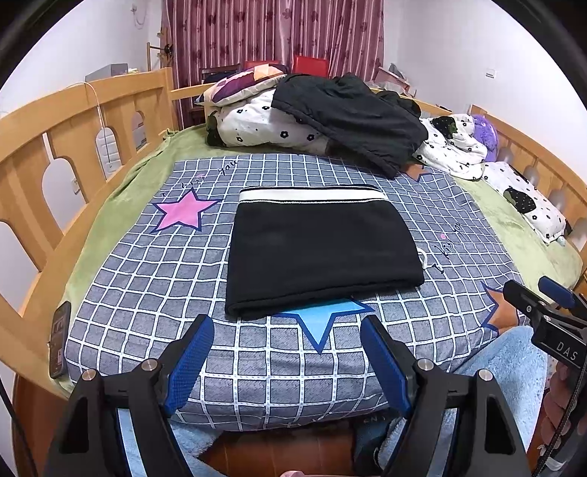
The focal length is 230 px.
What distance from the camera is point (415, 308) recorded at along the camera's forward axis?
328mm

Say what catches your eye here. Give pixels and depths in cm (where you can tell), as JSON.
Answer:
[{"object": "folded pants", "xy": [317, 252], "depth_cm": 36.8}, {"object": "phone", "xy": [60, 344]}]

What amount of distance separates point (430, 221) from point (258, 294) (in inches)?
19.38

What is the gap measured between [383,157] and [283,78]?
1.516 ft

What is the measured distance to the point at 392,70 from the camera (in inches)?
72.47

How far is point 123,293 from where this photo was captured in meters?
0.311

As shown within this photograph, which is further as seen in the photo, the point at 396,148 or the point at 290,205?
the point at 396,148

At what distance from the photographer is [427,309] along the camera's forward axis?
326 millimetres

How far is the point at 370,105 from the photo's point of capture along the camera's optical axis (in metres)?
0.667

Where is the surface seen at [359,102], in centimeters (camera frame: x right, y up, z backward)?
(22.7, 46.9, -67.2)

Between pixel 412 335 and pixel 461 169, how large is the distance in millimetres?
983

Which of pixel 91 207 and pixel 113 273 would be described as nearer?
pixel 113 273

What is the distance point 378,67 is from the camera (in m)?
1.986

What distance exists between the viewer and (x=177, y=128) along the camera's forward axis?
3.498 feet

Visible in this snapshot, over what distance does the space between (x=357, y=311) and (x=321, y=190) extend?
26.2 centimetres

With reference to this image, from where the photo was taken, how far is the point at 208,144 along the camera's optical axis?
890 millimetres

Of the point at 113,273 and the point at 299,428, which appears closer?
the point at 113,273

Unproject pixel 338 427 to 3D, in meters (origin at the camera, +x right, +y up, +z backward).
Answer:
(0.123, -0.488, -0.448)
